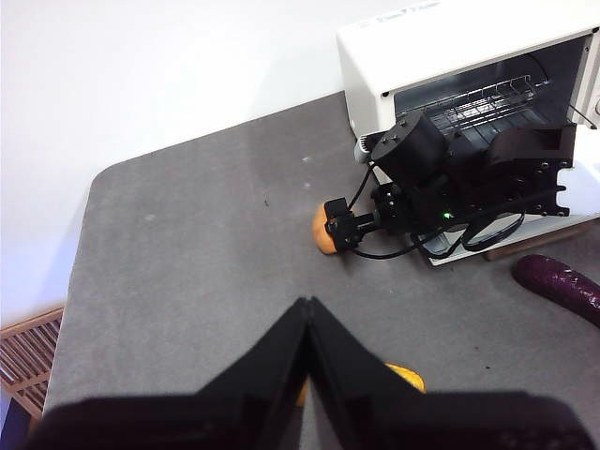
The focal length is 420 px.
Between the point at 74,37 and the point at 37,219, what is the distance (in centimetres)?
42.2

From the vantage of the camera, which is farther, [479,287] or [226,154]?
[226,154]

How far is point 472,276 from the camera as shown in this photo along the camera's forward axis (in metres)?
0.539

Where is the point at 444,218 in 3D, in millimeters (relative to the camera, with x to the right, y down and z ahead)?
(140, -7, 432)

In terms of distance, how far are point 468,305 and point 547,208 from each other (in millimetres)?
171

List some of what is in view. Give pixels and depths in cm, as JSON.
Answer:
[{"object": "eggplant", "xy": [562, 287], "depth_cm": 47.0}, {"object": "potato", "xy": [322, 234], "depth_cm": 58.6}]

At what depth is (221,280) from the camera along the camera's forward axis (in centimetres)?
62.6

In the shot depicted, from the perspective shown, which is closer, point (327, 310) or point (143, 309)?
point (327, 310)

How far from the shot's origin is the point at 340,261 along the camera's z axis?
1.977 ft

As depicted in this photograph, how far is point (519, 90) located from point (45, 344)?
1213mm

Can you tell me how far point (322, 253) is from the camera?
619 mm

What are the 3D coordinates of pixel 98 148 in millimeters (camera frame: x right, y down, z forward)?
(-427, -158, 879)

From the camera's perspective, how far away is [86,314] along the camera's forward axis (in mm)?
636

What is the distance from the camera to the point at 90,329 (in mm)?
616

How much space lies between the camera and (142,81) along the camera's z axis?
81.1 centimetres

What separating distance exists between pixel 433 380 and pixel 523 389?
8.8 centimetres

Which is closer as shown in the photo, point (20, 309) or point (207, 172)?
point (207, 172)

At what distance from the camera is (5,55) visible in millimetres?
724
